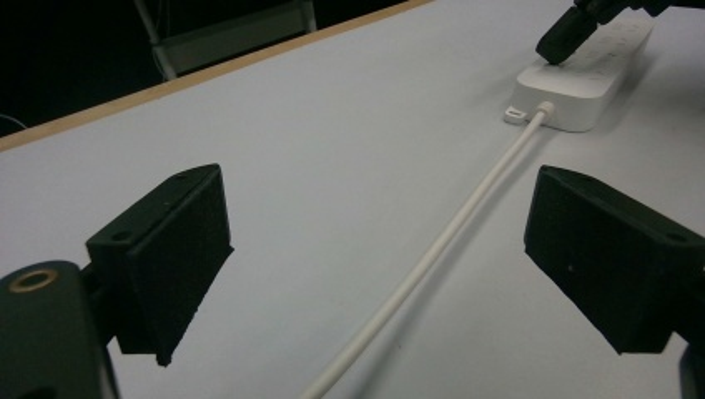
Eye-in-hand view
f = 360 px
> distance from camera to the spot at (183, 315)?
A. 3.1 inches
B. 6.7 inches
A
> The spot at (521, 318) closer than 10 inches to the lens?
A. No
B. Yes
B
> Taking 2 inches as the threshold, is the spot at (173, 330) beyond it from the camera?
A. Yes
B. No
A
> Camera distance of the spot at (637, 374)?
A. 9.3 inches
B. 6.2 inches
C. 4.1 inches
B
